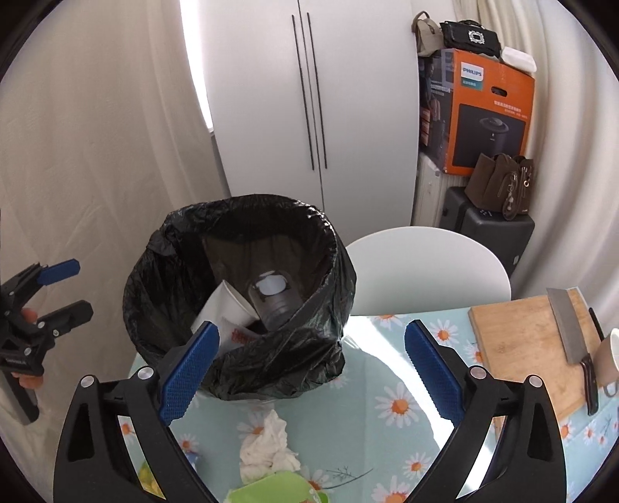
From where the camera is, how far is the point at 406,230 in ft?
1.330

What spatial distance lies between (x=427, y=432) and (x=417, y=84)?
119.5 centimetres

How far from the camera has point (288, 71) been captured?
0.802 meters

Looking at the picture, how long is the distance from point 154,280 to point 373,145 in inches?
42.10

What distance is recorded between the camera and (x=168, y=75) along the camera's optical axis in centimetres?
58.4

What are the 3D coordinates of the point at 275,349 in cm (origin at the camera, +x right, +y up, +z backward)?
(-2.1, -5.7, -13.9)

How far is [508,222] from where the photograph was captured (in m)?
0.650

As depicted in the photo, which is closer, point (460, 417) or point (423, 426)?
point (460, 417)

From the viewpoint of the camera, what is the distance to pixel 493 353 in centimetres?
25.2

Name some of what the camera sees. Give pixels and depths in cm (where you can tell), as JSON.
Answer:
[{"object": "grey plastic cup", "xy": [273, 296], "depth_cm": 31.2}, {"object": "cleaver", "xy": [569, 329]}, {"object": "white wardrobe", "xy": [310, 97], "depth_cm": 88.2}, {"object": "black bag", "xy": [240, 217], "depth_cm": 32.1}, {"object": "white chair", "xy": [426, 267], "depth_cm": 39.5}, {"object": "green packet", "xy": [271, 490]}]

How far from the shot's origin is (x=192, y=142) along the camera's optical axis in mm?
849

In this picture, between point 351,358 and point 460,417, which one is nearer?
point 460,417

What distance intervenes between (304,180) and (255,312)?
3.160 ft

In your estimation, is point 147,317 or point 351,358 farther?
point 351,358

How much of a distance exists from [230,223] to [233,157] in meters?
0.938

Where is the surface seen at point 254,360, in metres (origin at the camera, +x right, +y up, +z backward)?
(-0.034, -0.064, -0.136)

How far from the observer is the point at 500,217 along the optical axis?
666mm

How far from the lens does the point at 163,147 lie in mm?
661
